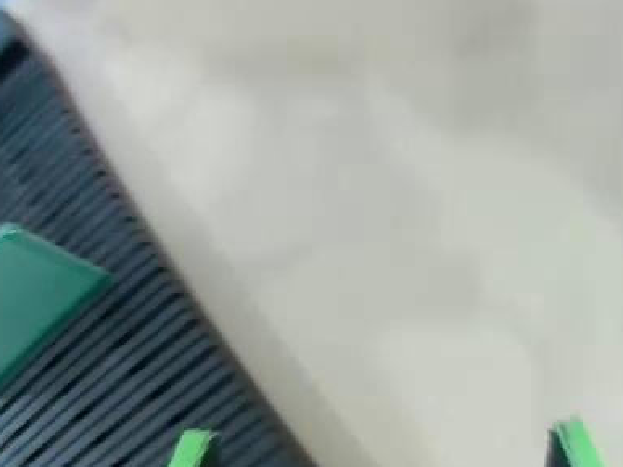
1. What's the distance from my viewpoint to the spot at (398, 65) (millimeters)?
Its depth is about 302 mm.
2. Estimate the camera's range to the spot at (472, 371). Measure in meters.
Roughly 0.275 m from the viewpoint.
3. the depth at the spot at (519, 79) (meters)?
The depth is 0.291 m.
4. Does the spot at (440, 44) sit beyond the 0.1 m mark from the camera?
yes
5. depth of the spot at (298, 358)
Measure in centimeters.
About 28.8 cm from the camera.
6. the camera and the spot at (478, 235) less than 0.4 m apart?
yes
